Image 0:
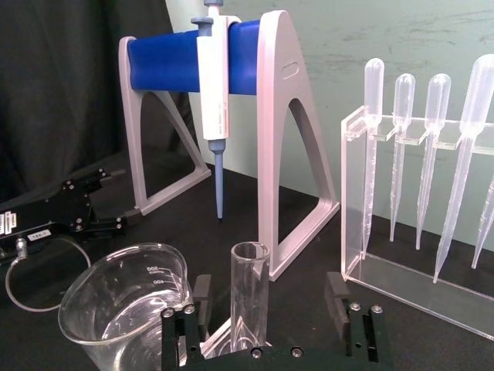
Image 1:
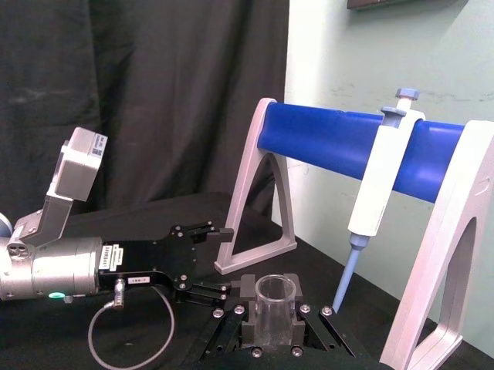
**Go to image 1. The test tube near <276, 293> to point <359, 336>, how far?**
roughly 329 mm

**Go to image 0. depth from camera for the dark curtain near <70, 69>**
roughly 718 mm

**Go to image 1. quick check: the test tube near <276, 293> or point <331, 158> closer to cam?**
the test tube near <276, 293>

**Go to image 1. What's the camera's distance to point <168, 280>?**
roughly 313 mm

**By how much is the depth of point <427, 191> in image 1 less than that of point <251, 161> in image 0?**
804 mm

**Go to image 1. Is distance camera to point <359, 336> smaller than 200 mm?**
nope

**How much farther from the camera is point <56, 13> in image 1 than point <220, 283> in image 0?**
172 mm

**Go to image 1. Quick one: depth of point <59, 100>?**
roughly 631 mm

